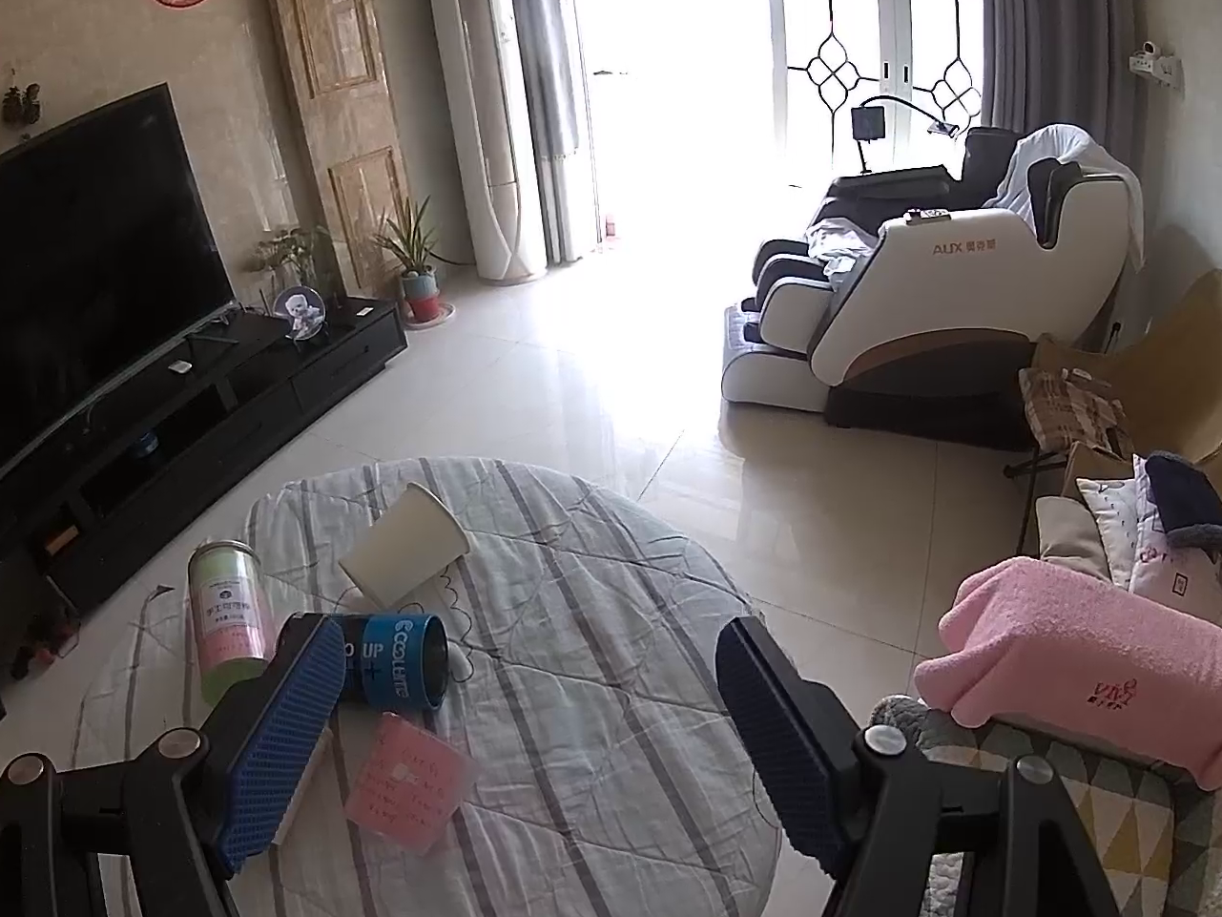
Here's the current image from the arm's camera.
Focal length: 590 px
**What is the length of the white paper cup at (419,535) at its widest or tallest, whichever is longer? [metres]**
0.090

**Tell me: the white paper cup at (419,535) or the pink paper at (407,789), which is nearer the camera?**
pink paper

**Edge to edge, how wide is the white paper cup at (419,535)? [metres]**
0.059

